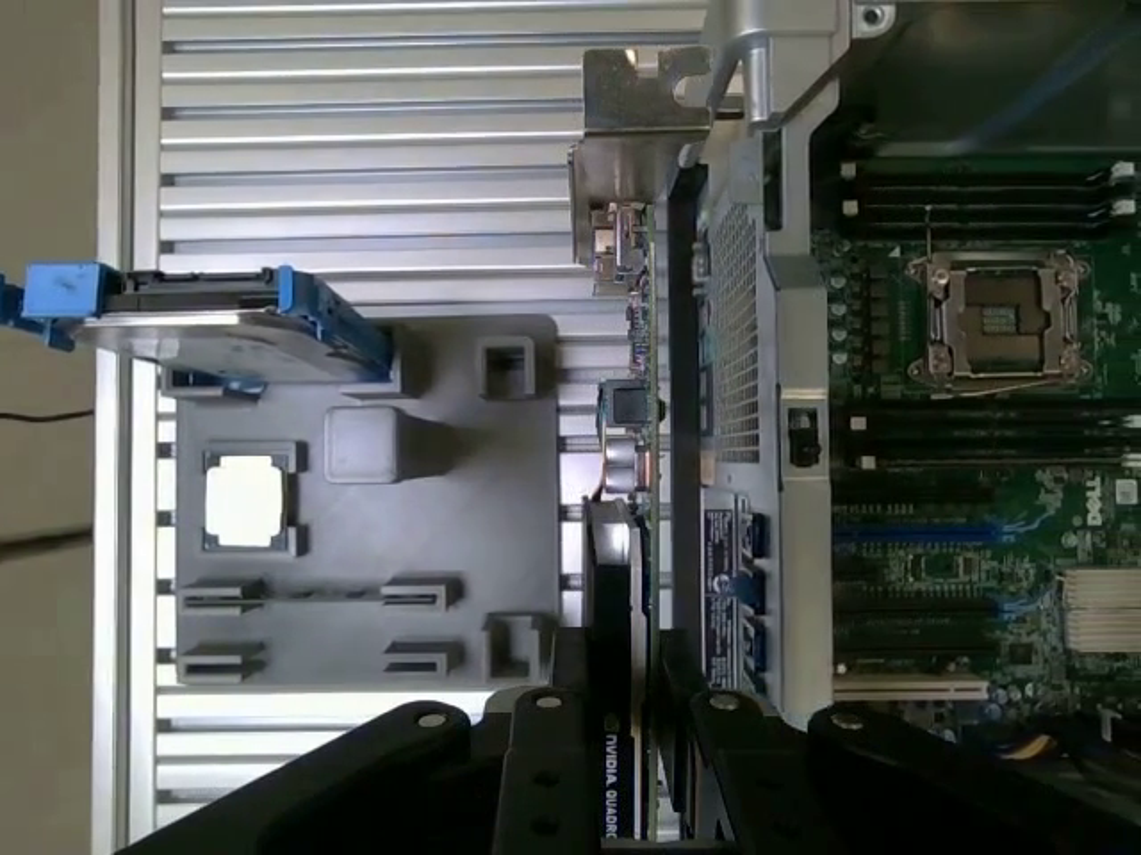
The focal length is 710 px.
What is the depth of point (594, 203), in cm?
16.3
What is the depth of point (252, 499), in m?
0.383
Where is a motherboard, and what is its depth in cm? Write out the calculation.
Position in the image: (985, 276)
Edge pixels: (976, 159), (983, 731)
Size in pixels = √((983 − 976)² + (731 − 159)²) = 572 px
Actual size ≈ 30.9 cm
Depth = focal length × actual size ÷ size in pixels = 710 × 30.9 ÷ 572 = 38.4 cm
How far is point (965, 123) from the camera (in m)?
0.356
